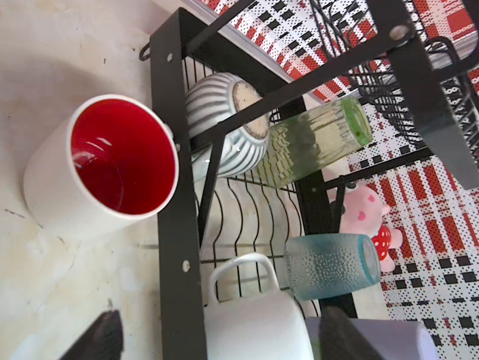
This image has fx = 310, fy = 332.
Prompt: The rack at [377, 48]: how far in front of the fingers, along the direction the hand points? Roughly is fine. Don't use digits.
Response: one hundred twenty-two millimetres

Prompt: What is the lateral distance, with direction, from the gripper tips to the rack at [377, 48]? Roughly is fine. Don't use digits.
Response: right: ninety-two millimetres

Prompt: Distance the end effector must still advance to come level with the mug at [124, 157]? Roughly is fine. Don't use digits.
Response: one hundred seventy-six millimetres

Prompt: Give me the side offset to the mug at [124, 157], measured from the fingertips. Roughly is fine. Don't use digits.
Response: left: eighty-two millimetres

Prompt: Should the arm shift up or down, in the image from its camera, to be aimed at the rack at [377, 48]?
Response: up

